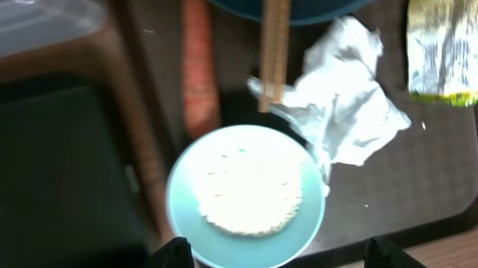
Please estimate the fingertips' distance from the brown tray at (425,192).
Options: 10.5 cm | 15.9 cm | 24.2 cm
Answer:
24.2 cm
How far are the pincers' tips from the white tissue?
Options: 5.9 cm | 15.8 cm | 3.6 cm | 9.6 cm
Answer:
15.8 cm
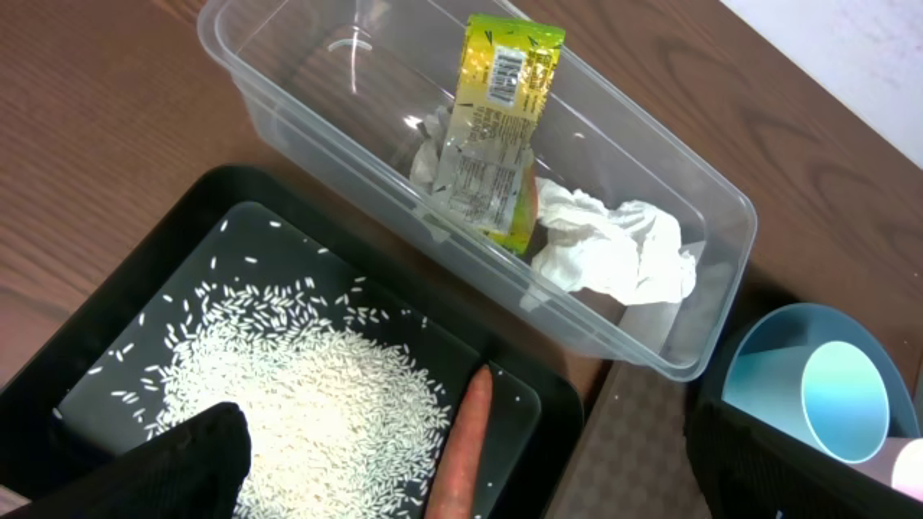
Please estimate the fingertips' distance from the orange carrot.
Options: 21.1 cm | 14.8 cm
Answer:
21.1 cm
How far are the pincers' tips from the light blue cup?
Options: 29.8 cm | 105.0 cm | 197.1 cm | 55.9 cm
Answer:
29.8 cm
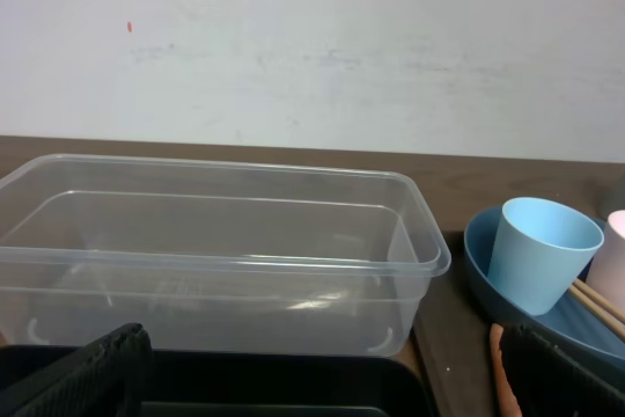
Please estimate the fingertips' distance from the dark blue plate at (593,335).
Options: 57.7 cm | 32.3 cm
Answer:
32.3 cm
